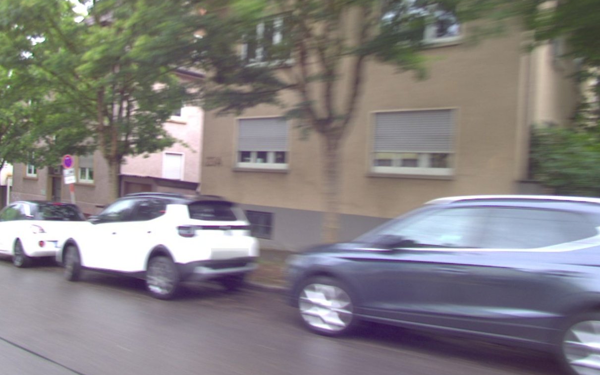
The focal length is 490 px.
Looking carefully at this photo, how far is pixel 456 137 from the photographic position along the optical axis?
11.4 m

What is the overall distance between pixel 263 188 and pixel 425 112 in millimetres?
5002

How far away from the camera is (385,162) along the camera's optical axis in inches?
589

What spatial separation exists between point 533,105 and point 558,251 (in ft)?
24.1

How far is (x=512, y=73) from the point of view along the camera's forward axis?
10.8 meters

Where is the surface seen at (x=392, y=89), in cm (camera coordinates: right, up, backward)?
(218, 229, -1221)

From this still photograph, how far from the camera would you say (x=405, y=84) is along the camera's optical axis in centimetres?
1202

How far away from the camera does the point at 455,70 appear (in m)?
11.4

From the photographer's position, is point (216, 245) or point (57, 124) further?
point (57, 124)

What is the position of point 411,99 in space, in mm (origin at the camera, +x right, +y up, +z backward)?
(2563, 2011, -11935)

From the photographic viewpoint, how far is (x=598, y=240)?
4346mm

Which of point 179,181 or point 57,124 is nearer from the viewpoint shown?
point 57,124

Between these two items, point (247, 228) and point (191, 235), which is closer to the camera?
point (191, 235)

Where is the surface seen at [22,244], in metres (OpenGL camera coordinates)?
(-5.83, -1.19, -9.79)

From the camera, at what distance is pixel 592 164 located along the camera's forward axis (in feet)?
34.6

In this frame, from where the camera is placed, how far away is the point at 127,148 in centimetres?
1604

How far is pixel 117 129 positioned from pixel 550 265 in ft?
36.8

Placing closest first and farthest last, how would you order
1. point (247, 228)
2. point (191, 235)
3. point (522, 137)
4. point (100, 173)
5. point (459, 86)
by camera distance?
point (191, 235) < point (247, 228) < point (522, 137) < point (459, 86) < point (100, 173)

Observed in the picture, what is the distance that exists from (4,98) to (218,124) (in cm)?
672

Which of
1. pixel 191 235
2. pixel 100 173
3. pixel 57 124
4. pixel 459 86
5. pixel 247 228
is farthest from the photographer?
pixel 100 173

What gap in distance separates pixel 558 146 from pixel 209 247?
8203 millimetres

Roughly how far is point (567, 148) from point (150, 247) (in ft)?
29.5

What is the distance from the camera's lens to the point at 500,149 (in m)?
10.9
